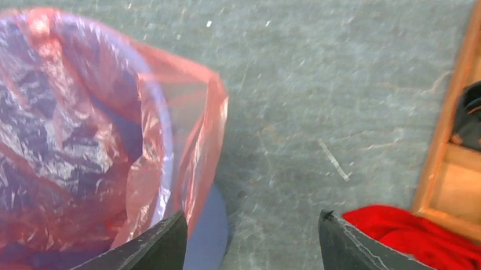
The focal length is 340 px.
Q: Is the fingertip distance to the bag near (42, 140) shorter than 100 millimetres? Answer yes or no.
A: no
